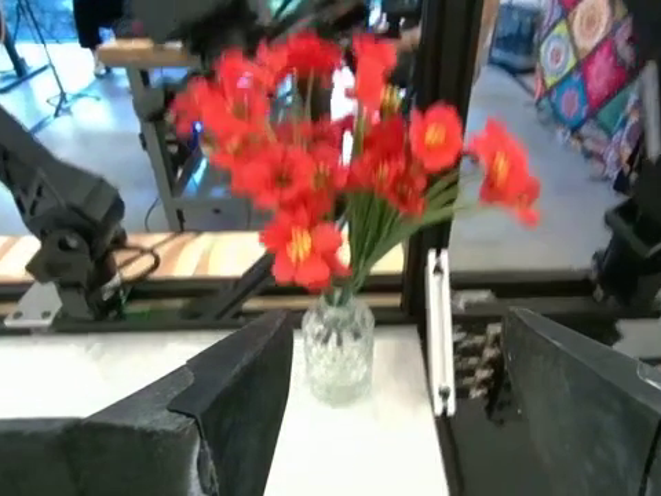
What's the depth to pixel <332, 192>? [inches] That's 9.1 inches.
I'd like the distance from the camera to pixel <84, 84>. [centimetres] Close to 352.7 centimetres.
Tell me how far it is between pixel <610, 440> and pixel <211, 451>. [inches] Straight line: 2.3 inches.
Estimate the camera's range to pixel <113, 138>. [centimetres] It's 293.2 centimetres away.
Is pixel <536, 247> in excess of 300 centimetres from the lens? No.
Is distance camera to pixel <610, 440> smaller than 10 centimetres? Yes.
